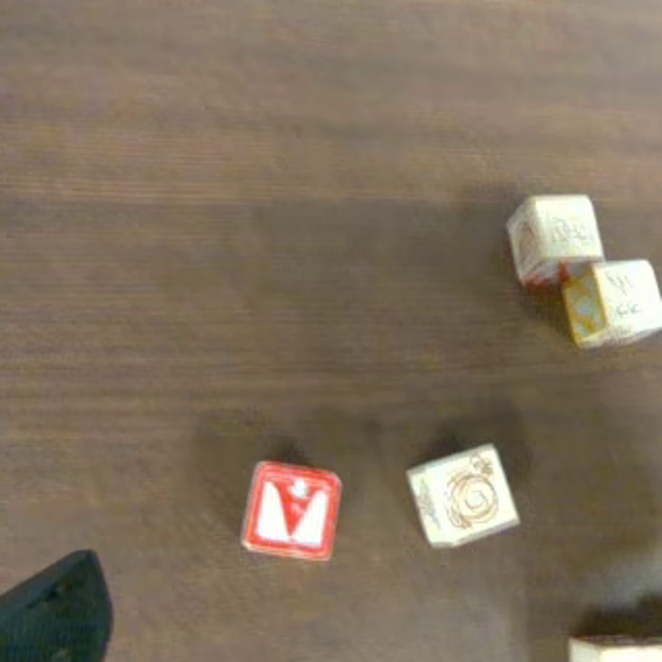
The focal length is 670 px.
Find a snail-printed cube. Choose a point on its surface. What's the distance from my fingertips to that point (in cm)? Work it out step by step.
Where the fingertips would meet: at (397, 584), depth ≈ 9.5 cm
Snail-printed cube: at (460, 489), depth ≈ 25.8 cm
Ahead = object depth - fingertip depth = 25.8 - 9.5 = 16.3 cm
Right of the fingertips ≈ 2.2 cm
Down from the fingertips ≈ 2.1 cm
Straight-line distance = sqrt(ahead^2 + right^2 + down^2) = sqrt(16.3^2 + 2.2^2 + 2.1^2) = 16.6 cm
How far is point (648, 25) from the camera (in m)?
0.40
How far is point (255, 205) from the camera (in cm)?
30.3
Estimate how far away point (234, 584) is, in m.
0.26
